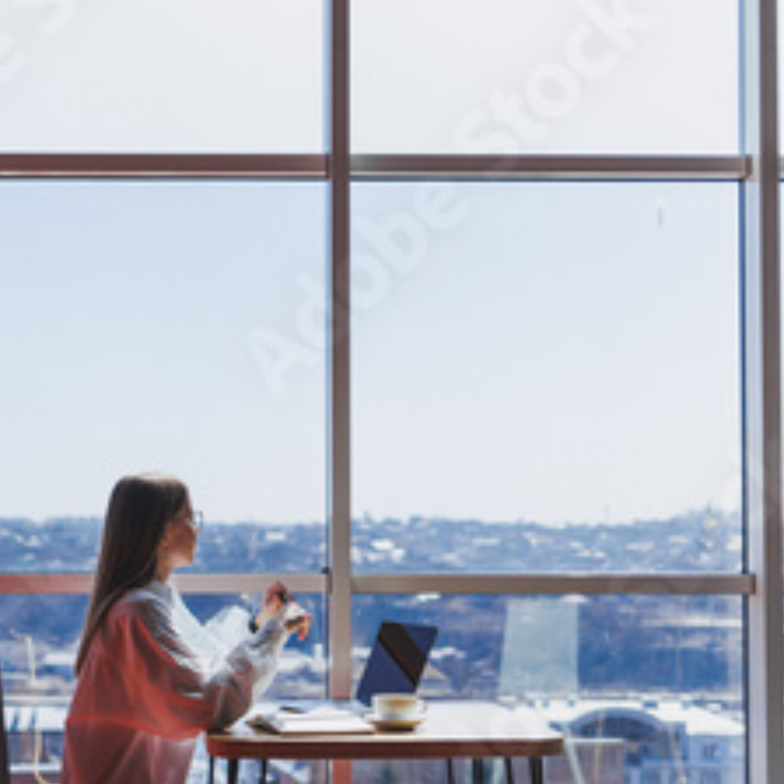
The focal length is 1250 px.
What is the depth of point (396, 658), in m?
3.059
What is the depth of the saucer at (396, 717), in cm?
276.4
